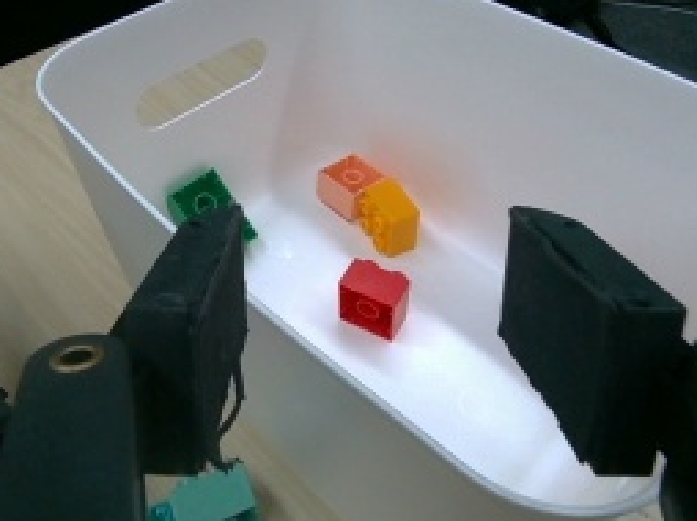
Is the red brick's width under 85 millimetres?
Yes.
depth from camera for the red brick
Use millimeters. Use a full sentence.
The camera depth at the red brick is 297 millimetres.
